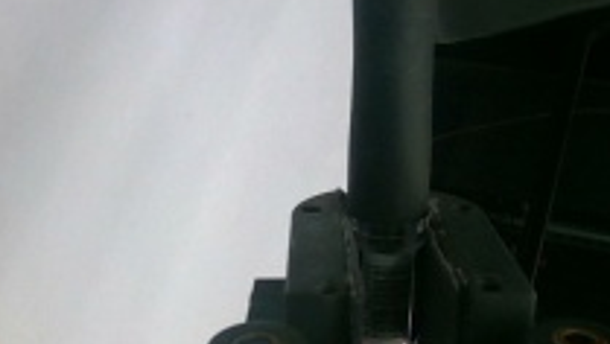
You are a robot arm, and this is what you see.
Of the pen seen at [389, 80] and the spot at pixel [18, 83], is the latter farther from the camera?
Yes
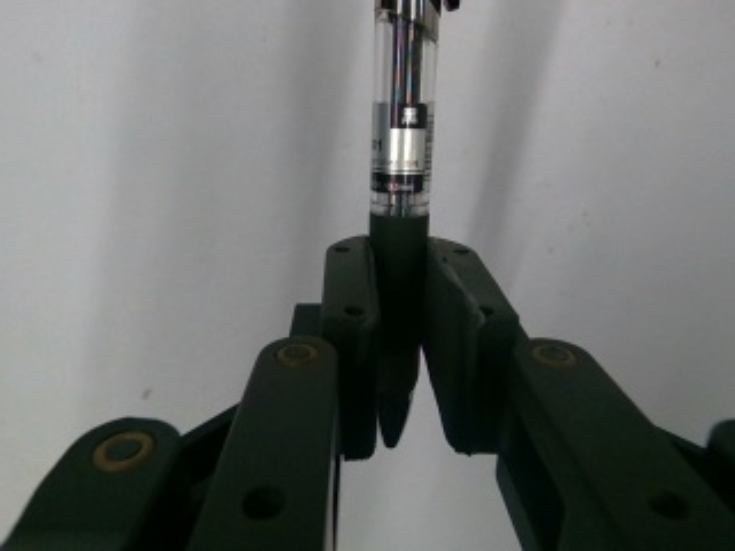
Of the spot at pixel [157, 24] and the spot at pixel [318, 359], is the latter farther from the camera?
No
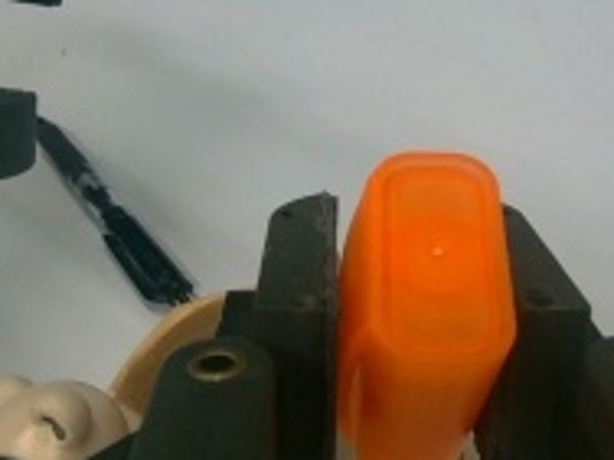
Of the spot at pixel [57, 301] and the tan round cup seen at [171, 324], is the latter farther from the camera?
No
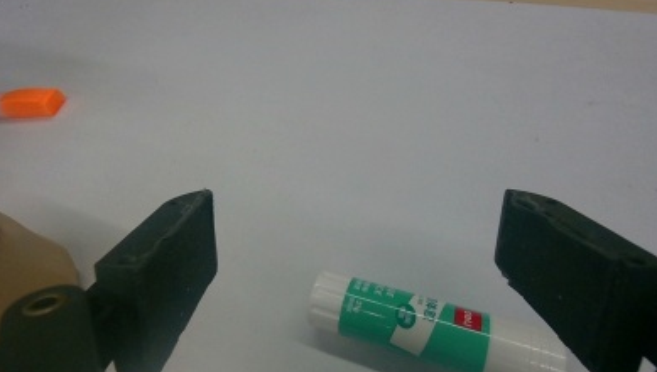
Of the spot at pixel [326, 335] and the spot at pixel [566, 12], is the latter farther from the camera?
Yes
